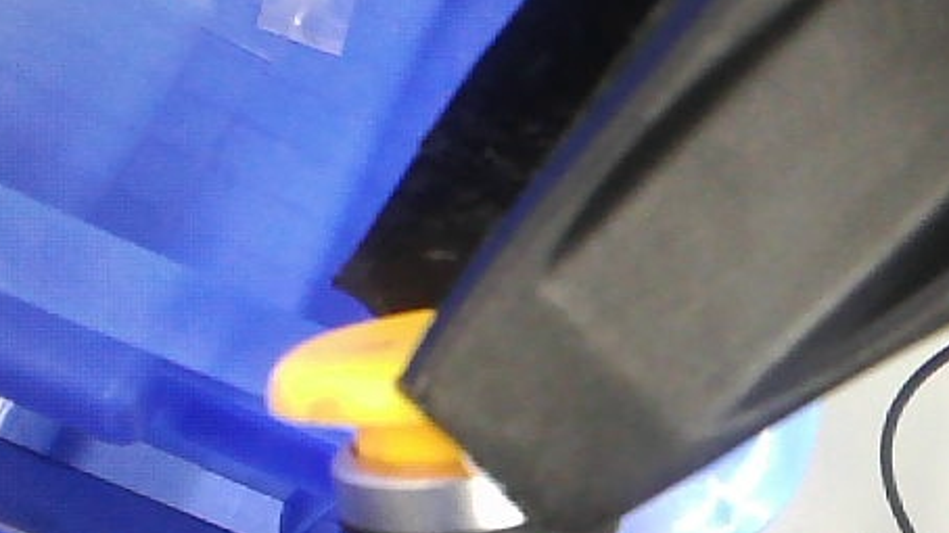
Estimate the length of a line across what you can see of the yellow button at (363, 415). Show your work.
Physical size ≈ 1.6 cm
Edges: (344, 328), (376, 471)
Size in pixels = √((376 − 344)² + (471 − 328)²) = 147 px
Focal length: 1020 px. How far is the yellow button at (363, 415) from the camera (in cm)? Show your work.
Distance from the camera = focal length × physical size ÷ size in pixels = 1020 × 1.6 ÷ 147 = 11.1 cm
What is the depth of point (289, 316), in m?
0.17
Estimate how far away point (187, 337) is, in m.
0.16
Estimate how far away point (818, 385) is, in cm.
8.3
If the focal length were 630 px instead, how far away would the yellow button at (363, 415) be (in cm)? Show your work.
Distance from the camera = focal length × physical size ÷ size in pixels = 630 × 1.6 ÷ 147 = 6.9 cm
